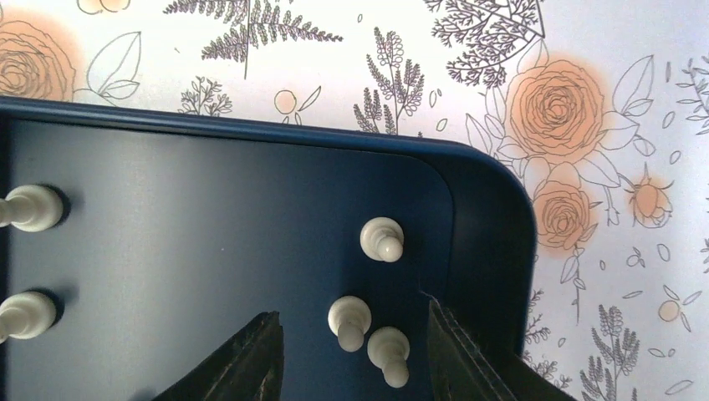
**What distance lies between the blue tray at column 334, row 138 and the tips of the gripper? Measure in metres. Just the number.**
0.052

